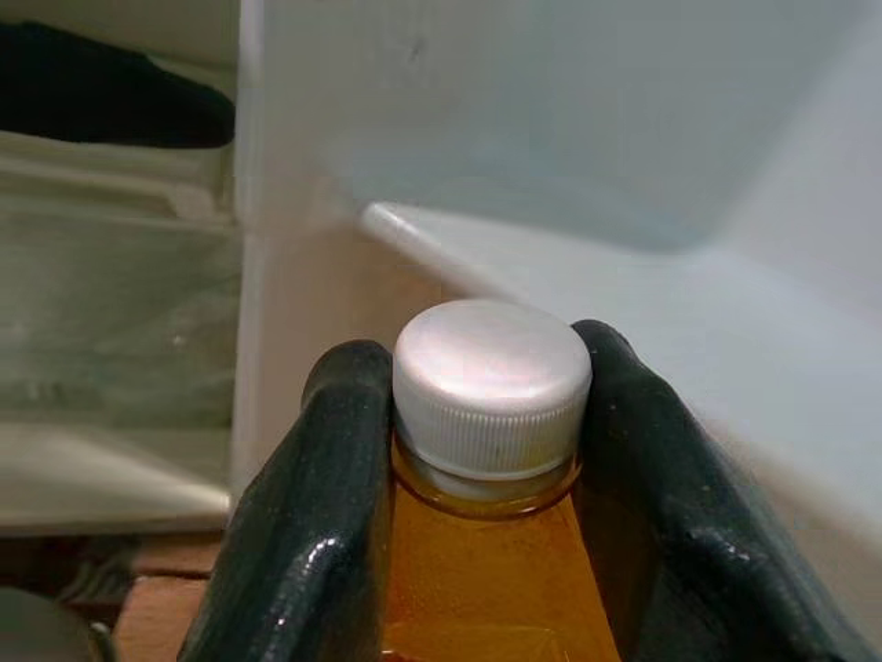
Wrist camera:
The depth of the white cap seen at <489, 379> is 0.071m.
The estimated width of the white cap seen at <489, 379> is 0.026m.
